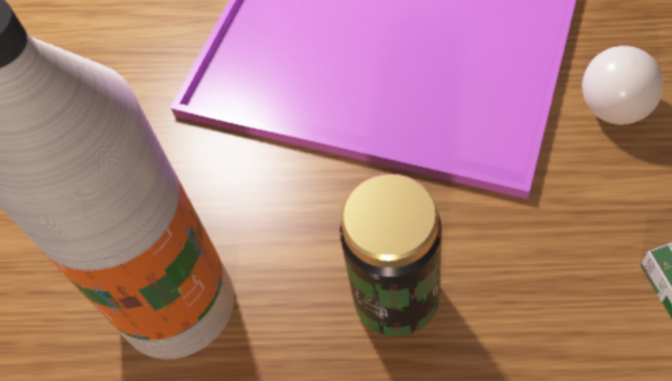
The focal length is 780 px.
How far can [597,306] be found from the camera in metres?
0.567

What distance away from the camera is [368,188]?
0.486 metres

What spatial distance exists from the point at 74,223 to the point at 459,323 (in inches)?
11.46

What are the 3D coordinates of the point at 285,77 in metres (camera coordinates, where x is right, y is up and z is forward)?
(-0.046, 0.102, 0.703)

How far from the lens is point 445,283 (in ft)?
1.933

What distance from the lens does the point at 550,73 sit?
0.676 metres

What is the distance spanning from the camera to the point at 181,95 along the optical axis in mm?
692

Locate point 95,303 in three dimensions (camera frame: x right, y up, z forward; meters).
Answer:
(-0.151, -0.072, 0.506)

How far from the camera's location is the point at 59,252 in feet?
1.423

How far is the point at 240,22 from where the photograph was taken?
74.2 centimetres

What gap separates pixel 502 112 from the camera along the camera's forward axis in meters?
0.660

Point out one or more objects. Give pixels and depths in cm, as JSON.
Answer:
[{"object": "bottle", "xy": [86, 181], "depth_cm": 38.4}, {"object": "ball", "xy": [623, 85], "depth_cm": 59.7}, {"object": "jar", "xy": [392, 252], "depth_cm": 46.2}]
